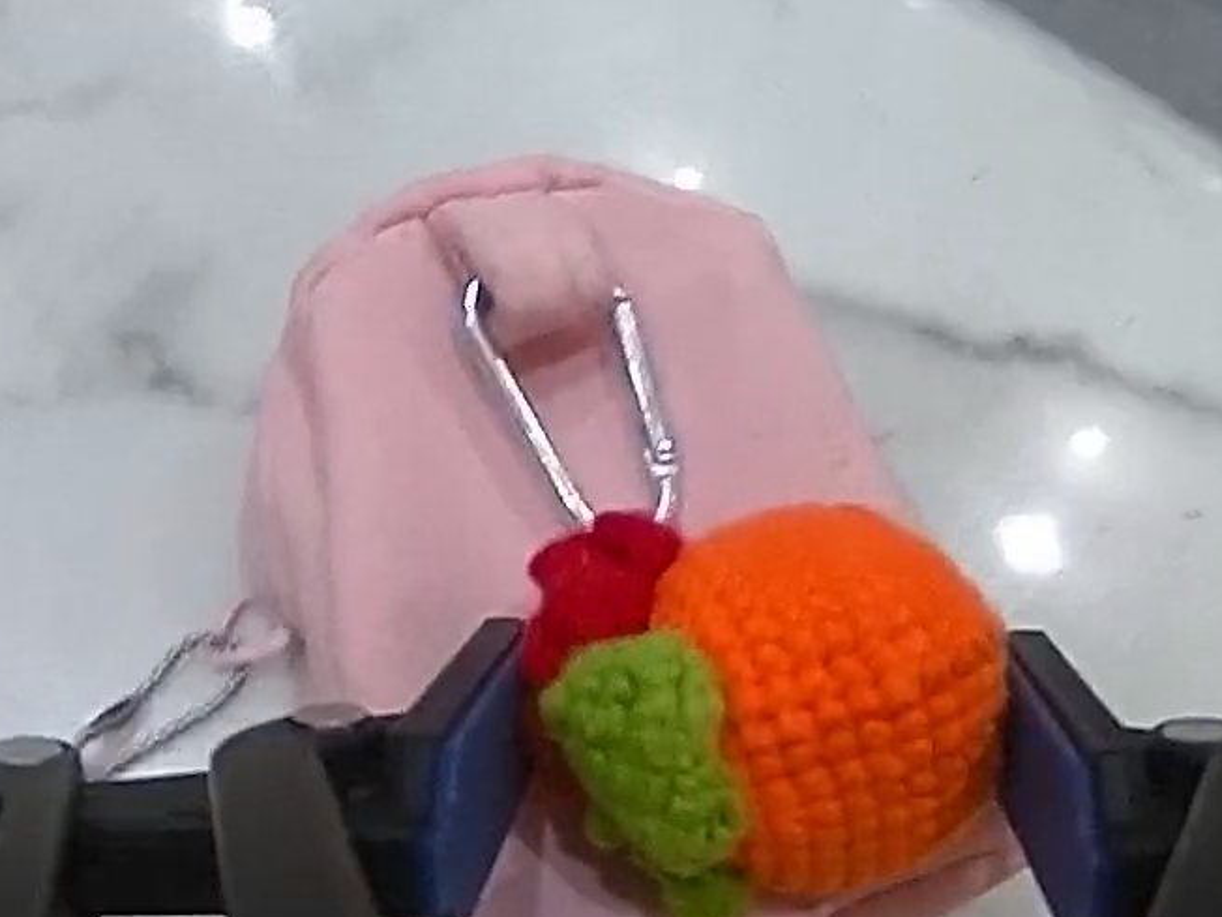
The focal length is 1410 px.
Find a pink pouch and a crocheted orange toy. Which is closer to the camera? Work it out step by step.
Pink pouch: at (392, 520), depth: about 16.0 cm
Crocheted orange toy: at (767, 706), depth: about 10.8 cm
Comparison: 10.8 < 16.0
Answer: crocheted orange toy
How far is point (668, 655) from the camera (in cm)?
11.1
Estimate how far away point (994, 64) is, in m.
0.292
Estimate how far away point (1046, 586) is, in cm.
22.2
